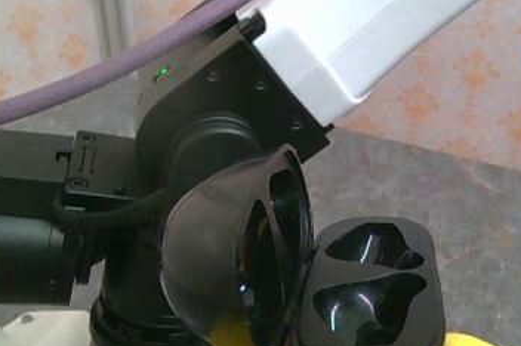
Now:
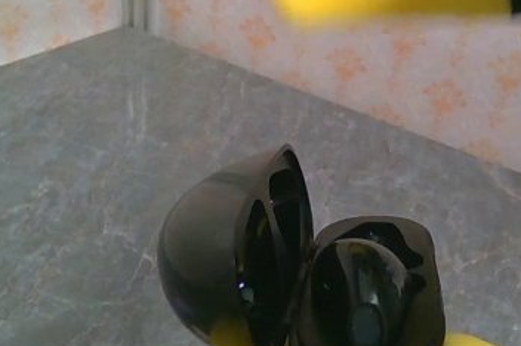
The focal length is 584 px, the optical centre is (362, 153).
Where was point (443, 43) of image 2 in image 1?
[408, 51]
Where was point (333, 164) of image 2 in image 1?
[316, 182]
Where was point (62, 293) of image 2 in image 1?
hidden
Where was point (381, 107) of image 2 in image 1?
[358, 119]
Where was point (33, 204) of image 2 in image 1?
hidden
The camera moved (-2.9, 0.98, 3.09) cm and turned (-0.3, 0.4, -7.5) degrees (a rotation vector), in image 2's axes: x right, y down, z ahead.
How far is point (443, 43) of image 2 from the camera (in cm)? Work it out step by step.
Match in image 1: (408, 51)
Lens distortion: small
Without the rotation = (408, 51) rotated by (0.3, -0.4, 7.5) degrees = (417, 55)
Shift in x = 417 − 443 = -26 px
Pixels from centre = 417 − 362 = 55 px
Depth = (focal length × move right − pixels from centre × move ahead) / shift = (584 × (-2.9) − 55 × 3.09) / (-26) = (-1693.6 − 169.95) / (-26) = -1863.55 / (-26) = 71.7 cm
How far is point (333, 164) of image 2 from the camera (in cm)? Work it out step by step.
Match in image 1: (316, 182)
Lens distortion: small
Without the rotation = (316, 182) rotated by (0.3, -0.4, 7.5) degrees = (309, 172)
Shift in x = 309 − 333 = -24 px
Pixels from centre = 309 − 362 = -53 px
Depth = (focal length × move right − pixels from centre × move ahead) / shift = (584 × (-2.9) − (-53) × 3.09) / (-24) = (-1693.6 − (-163.77)) / (-24) = -1529.83 / (-24) = 63.7 cm
